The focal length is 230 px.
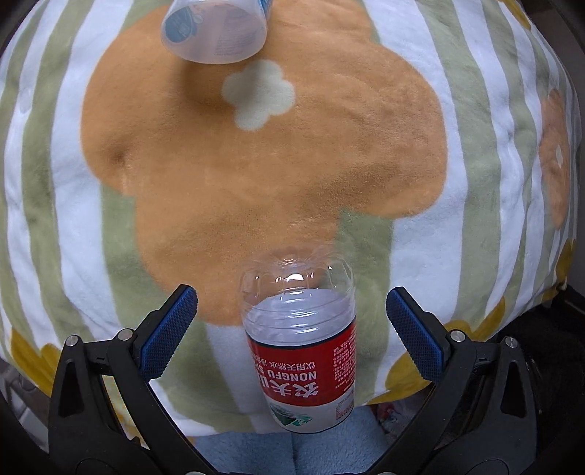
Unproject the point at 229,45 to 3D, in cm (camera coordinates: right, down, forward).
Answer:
(-3.7, -10.3, 9.5)

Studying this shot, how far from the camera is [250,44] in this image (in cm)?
9.7

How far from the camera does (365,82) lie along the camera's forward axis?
0.405 feet

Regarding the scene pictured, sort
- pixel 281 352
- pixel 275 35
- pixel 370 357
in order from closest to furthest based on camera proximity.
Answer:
pixel 281 352
pixel 275 35
pixel 370 357

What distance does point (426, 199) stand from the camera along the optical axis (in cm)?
14.4

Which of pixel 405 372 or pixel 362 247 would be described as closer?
pixel 362 247

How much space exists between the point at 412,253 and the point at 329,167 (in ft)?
0.297

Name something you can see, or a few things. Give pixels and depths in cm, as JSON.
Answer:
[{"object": "cup", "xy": [303, 350], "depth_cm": 9.1}]

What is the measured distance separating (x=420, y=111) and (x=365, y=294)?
142 millimetres

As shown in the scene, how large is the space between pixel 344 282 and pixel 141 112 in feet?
0.594

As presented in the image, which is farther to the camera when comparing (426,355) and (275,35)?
(275,35)

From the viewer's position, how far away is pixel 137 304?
12.7 centimetres

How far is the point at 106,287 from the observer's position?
0.393 ft

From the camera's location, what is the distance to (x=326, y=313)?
97 mm

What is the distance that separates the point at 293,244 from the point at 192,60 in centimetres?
13.9

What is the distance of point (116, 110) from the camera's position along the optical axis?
10.5 cm

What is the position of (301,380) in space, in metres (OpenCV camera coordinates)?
(0.004, 0.079, 0.094)

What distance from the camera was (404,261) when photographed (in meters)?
0.153
